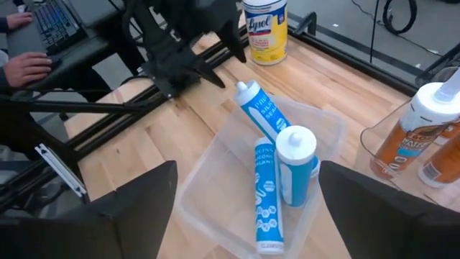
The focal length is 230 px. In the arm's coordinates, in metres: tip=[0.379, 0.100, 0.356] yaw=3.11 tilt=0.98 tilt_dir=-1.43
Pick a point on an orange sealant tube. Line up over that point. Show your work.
Orange sealant tube: pixel (440, 170)
Going straight down, the gripper lands at: (285, 256)
Error right in the picture ≈ 0.262 m
Error up in the picture ≈ 0.111 m
Picture right, in the arm's axes = (cos(yaw), sin(yaw)) = (cos(3.11), sin(3.11)) = (-1.000, 0.032)
Picture up, in the arm's axes = (-sin(yaw), cos(yaw)) = (-0.032, -1.000)
Move = error right × picture right + error up × picture up = 0.262 × (-1.000, 0.032) + 0.111 × (-0.032, -1.000) = (-0.266, -0.103) m
New position = tip + move = (0.379, 0.100) + (-0.266, -0.103) = (0.113, -0.003) m
Length of the move = √((-0.266)² + (-0.103)²) = 0.285 m
Lined up already (within 0.02 m)? 0.285 ≥ 0.02, so no
